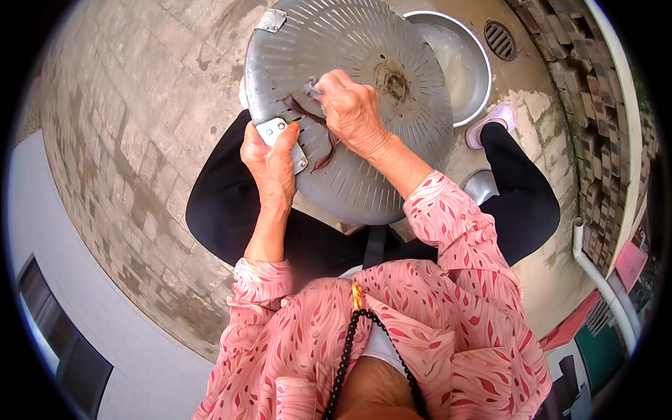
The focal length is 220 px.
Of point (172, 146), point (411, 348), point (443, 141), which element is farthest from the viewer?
point (172, 146)

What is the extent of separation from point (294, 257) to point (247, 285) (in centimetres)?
14.2

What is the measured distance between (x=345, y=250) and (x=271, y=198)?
0.25 meters

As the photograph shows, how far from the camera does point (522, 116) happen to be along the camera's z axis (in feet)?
1.64

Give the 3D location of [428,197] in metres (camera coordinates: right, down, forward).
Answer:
(0.114, -0.013, 0.249)

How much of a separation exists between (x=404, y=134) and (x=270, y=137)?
0.23 meters

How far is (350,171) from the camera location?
1.008 feet

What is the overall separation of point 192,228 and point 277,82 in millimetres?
233

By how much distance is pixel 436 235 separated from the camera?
0.25 m

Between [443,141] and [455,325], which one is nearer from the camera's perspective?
[455,325]

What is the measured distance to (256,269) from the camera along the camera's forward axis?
26.8cm

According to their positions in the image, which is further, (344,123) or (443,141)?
(443,141)

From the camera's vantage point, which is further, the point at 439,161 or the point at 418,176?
the point at 439,161

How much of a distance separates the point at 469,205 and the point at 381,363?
0.21m

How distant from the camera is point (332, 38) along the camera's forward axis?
25.6cm

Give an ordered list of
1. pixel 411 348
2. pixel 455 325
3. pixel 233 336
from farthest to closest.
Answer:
pixel 233 336, pixel 455 325, pixel 411 348

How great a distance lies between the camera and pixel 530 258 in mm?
782

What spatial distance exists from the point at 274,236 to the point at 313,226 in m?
0.16

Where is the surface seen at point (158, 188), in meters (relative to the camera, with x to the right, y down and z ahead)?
(-0.794, -0.085, 0.718)

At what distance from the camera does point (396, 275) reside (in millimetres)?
268

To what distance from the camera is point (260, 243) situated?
10.51 inches

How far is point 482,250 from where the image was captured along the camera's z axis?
20.3 cm

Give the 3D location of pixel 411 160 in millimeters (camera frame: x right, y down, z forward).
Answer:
(94, -59, 252)
